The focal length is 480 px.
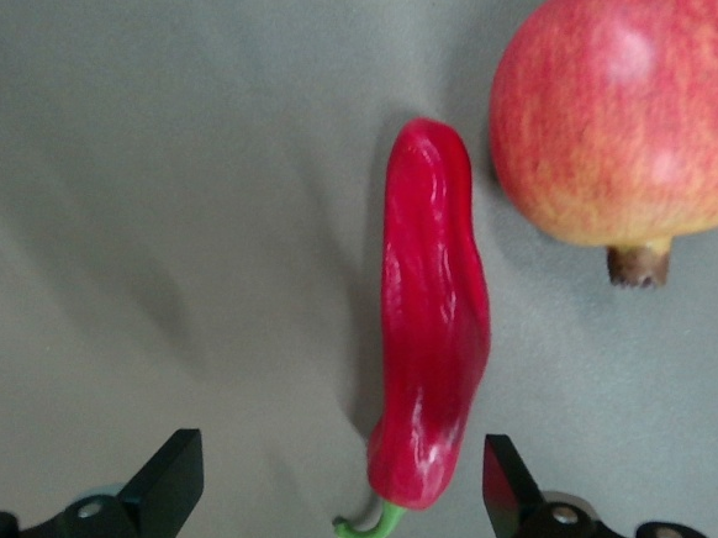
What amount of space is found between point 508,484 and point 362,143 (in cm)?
11.8

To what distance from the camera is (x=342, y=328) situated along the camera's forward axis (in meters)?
0.187

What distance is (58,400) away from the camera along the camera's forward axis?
20.4 centimetres

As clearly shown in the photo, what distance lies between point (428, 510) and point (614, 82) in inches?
6.94

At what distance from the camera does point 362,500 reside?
0.203 m

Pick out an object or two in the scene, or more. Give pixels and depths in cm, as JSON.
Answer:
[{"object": "apple", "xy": [628, 110], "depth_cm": 10.7}]

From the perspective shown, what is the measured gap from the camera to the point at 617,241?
0.124 m

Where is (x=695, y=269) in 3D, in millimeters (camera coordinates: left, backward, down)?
(-122, -169, 0)

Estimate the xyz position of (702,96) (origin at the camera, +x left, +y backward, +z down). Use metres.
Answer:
(-0.075, -0.102, -0.038)

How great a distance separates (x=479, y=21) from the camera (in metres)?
0.159

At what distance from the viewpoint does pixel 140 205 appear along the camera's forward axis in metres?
0.183

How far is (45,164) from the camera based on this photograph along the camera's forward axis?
0.184 m

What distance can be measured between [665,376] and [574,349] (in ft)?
0.121

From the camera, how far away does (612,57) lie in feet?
0.351

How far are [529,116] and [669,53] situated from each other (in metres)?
0.032

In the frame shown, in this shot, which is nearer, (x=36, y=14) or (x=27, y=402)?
(x=36, y=14)

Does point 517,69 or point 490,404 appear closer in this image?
point 517,69

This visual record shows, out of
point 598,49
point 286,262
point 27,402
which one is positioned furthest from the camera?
point 27,402
